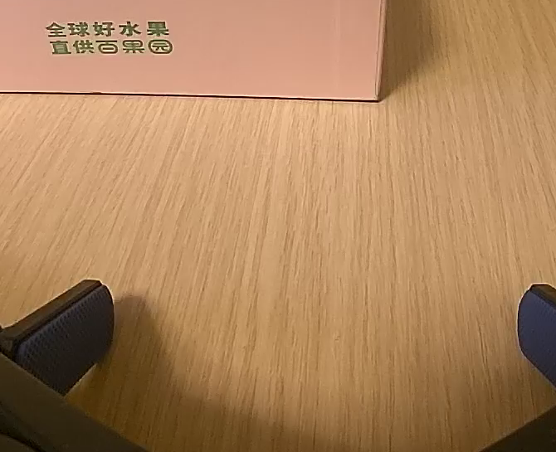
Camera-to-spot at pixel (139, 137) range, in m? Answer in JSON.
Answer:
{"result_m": 0.231}
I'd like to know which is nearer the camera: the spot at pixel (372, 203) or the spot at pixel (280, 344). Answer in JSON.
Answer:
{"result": "spot at pixel (280, 344)"}
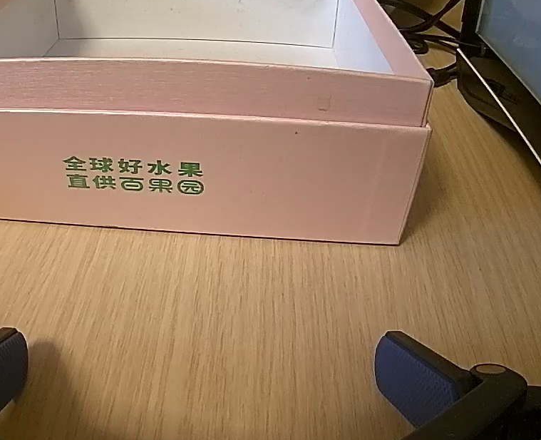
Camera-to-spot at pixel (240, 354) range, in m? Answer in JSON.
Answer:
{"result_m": 0.154}
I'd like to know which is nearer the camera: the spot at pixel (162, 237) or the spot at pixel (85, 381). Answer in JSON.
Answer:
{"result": "spot at pixel (85, 381)"}
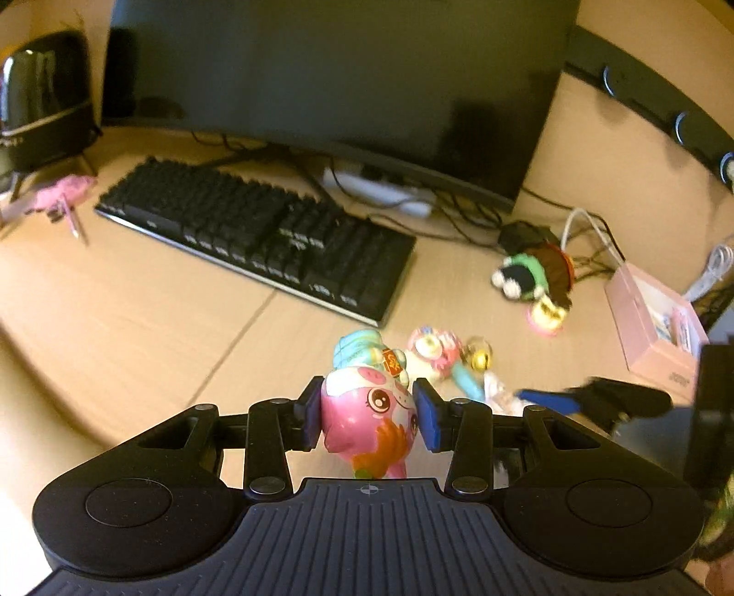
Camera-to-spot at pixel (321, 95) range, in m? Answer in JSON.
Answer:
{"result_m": 0.376}
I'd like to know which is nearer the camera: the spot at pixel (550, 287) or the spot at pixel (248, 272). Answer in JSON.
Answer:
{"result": "spot at pixel (248, 272)"}
